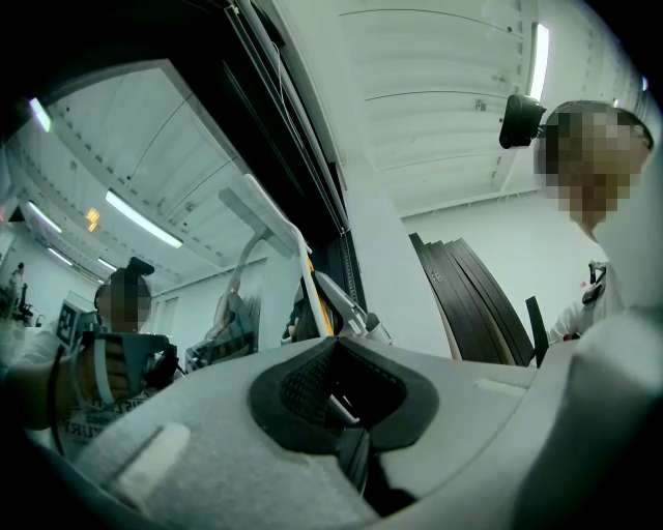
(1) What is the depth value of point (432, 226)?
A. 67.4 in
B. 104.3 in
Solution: A. 67.4 in
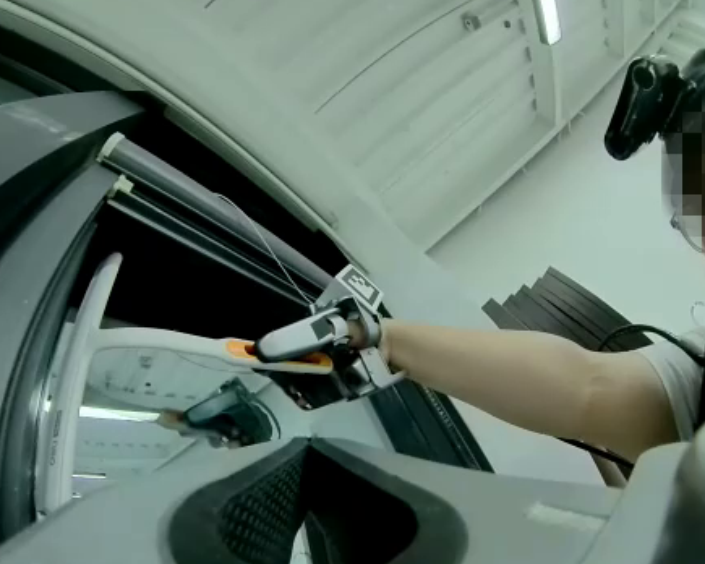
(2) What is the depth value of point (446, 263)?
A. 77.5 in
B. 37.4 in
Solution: A. 77.5 in
